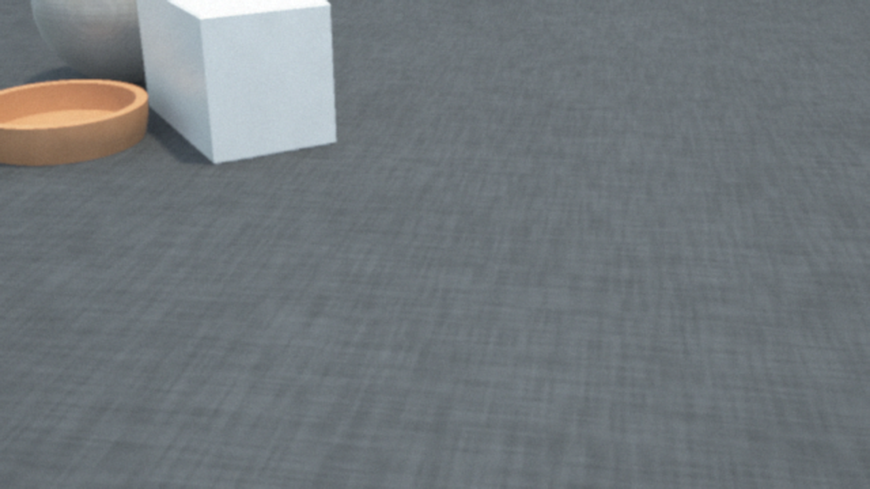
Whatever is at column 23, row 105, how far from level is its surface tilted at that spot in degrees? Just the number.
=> 81
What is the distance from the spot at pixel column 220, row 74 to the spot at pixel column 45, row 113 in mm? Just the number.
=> 94
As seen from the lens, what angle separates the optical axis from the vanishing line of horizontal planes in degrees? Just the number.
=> 24
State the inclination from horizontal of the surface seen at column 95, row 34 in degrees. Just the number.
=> 77
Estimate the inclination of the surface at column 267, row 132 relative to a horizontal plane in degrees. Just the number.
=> 90
